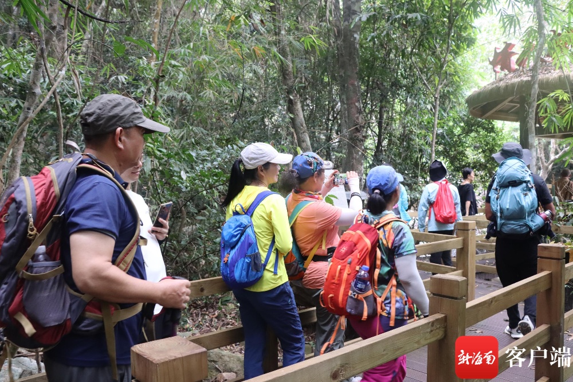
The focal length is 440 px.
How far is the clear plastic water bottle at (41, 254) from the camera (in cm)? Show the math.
Opposite edges: (40, 245), (40, 262)
Physical span ≈ 5.2 cm
Apparent span = 262 - 245 = 17 px
Distance from the camera = focal length * physical span / apparent span = 440 * 5.2 / 17 = 134.6 cm
